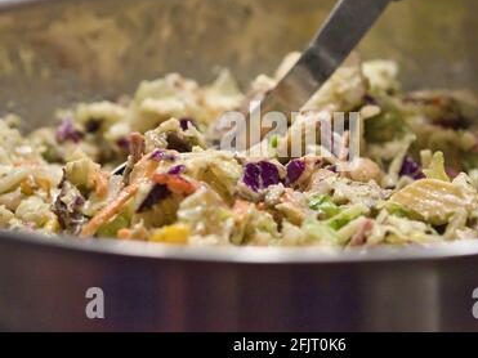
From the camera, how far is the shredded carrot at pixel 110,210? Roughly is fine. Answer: 0.77 m
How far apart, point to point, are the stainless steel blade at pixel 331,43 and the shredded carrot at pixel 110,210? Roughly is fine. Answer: 0.22 m
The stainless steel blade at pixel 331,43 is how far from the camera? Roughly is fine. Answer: 0.94 m
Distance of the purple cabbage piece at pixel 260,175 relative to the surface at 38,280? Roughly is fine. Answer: 0.15 m
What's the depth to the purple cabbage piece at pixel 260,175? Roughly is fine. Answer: 0.81 m
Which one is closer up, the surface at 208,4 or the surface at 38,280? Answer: the surface at 38,280
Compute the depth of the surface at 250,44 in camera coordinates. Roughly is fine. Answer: 1.09 m
